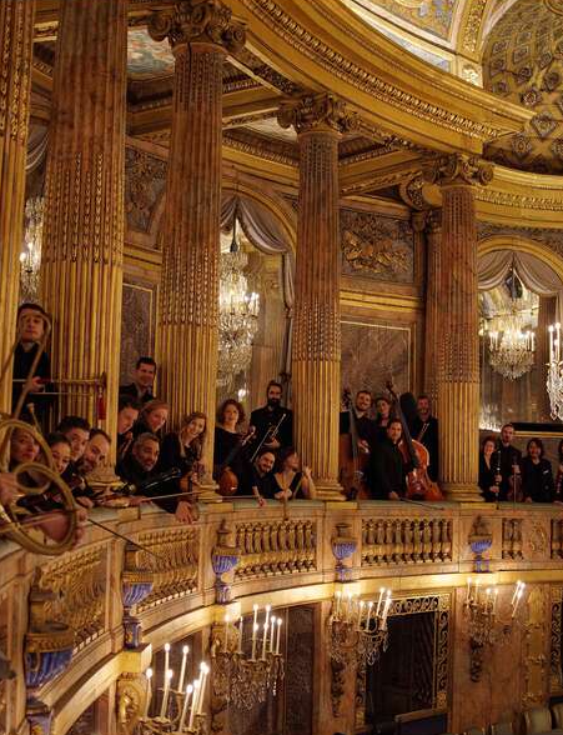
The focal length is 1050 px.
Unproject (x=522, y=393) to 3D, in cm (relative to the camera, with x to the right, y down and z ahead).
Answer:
(507, 54, 2206)

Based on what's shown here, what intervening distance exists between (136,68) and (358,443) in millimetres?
6173

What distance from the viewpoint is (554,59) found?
1960 cm

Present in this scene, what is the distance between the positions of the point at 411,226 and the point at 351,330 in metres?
2.56

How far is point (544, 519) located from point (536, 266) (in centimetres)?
730

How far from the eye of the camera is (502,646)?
15443 mm

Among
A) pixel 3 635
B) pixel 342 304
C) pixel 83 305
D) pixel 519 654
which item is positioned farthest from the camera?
pixel 342 304

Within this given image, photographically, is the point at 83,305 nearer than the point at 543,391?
Yes

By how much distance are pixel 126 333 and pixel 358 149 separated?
5.27 metres

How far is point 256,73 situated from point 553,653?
383 inches

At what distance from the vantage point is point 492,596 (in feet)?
49.6

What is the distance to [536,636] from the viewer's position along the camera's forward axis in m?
15.9

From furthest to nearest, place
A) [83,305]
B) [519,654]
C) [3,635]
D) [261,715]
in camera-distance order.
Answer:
[519,654] > [261,715] > [83,305] > [3,635]

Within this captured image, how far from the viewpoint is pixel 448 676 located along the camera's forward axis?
1493 cm

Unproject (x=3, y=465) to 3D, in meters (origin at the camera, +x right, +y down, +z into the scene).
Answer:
(-1.05, 0.37, 3.96)

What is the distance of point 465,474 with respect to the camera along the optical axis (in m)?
16.0

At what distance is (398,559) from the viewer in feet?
45.6

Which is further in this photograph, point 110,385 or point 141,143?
point 141,143

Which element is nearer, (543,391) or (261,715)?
(261,715)

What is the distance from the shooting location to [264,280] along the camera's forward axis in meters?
19.2

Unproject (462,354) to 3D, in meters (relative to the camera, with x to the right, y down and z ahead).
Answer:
(2.83, -0.20, 16.38)

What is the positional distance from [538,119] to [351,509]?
10.6m

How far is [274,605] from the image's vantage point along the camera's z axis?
11.4 metres
